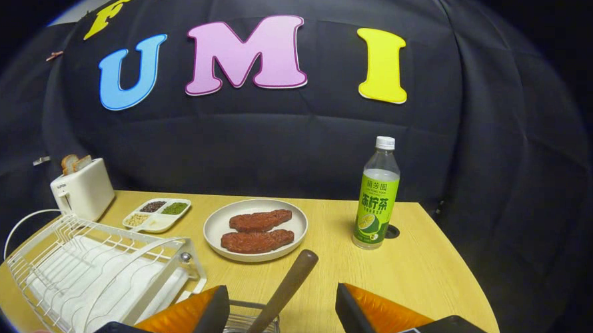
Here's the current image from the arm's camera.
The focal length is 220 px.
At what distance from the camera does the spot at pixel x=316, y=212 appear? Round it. Close to 46 cm.
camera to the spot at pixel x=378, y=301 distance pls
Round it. It's about 10 cm away.
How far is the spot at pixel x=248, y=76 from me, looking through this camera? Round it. 56 cm, roughly.
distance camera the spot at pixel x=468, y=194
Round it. It's roughly 57 cm from the lens.
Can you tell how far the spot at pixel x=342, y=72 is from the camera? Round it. Looks like 56 cm.
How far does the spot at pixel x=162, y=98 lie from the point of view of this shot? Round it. Roughly 56 cm.
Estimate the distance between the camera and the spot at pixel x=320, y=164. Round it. Depth: 63 cm.
